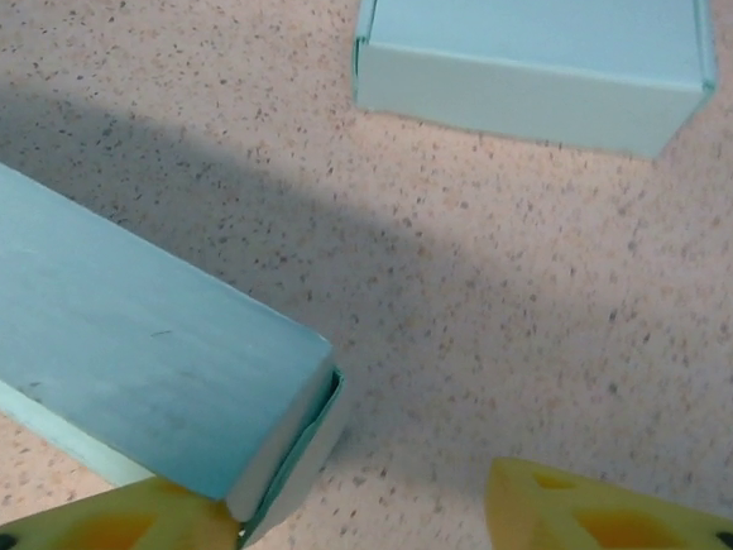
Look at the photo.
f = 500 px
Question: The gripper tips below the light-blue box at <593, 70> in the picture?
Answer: yes

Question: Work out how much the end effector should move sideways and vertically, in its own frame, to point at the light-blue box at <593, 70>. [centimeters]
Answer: right 9.9 cm, up 6.8 cm

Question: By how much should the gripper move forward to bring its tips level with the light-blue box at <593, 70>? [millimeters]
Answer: 158 mm

